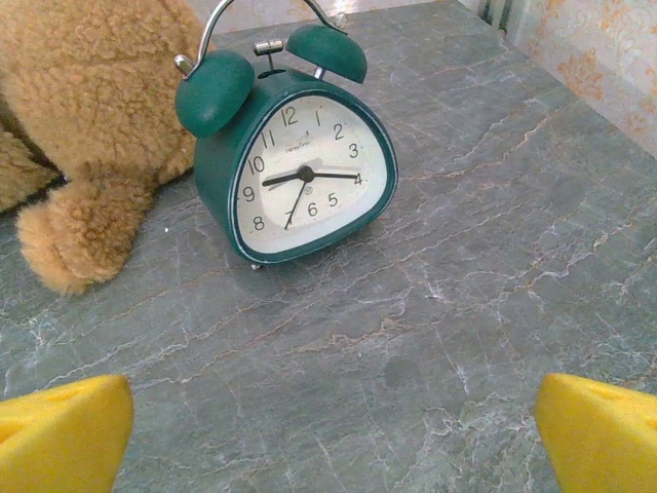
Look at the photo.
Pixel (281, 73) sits 16.1 centimeters from the camera.
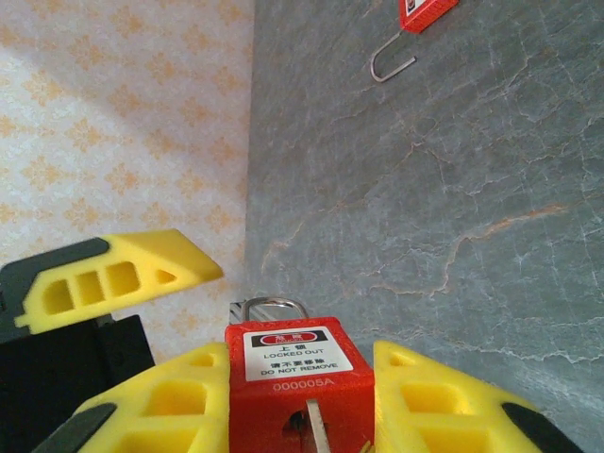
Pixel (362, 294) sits 38.0 centimeters from the camera.
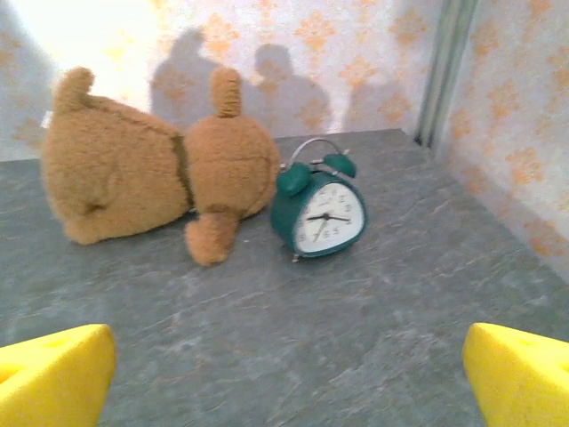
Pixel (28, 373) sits 6.7 centimeters from the camera.
